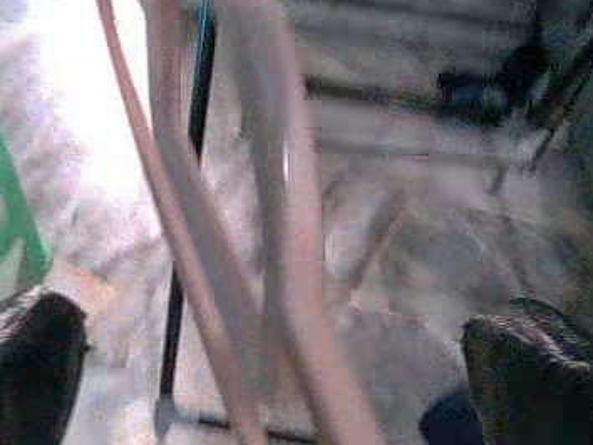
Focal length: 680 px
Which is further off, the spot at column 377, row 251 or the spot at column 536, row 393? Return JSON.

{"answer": "spot at column 377, row 251"}

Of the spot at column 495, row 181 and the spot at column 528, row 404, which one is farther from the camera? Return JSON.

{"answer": "spot at column 495, row 181"}

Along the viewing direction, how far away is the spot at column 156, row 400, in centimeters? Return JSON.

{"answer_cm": 79}

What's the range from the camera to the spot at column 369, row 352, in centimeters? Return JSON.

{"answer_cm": 95}

